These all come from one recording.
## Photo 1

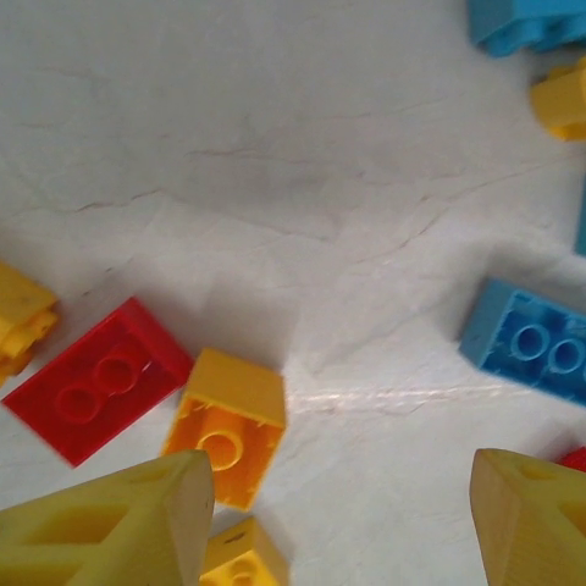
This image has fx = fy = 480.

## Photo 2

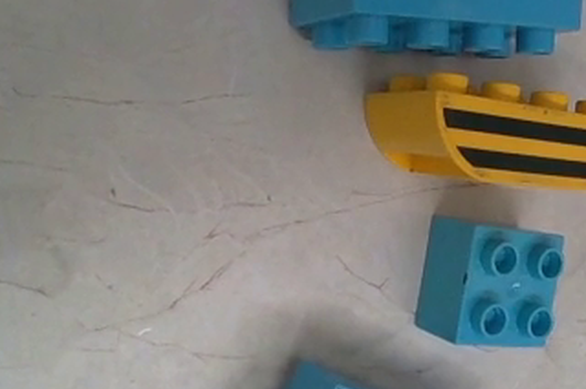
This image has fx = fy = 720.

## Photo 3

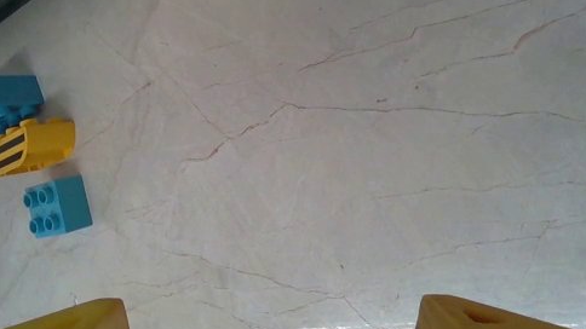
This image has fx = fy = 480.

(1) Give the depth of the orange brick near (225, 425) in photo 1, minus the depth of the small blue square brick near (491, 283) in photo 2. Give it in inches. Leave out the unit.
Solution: -1.6
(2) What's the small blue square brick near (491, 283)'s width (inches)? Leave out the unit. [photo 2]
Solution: 1.4
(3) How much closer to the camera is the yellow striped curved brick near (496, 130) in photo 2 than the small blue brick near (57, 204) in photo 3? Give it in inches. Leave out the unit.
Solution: 4.3
